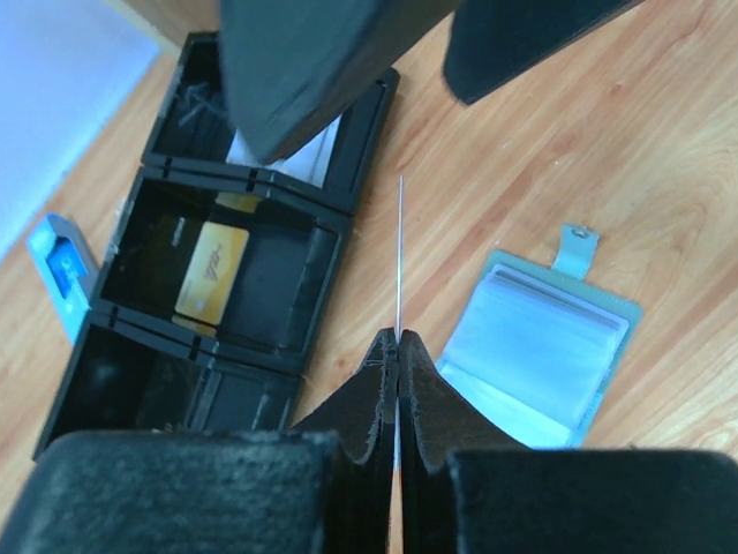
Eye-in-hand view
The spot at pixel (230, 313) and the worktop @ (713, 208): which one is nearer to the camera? The worktop @ (713, 208).
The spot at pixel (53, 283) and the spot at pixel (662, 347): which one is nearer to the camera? The spot at pixel (662, 347).
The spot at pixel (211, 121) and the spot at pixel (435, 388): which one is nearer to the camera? The spot at pixel (435, 388).
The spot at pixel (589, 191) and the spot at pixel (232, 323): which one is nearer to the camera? The spot at pixel (589, 191).
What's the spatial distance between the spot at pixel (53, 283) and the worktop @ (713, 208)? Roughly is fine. 566 mm.
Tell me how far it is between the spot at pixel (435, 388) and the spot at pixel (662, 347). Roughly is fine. 247 mm.
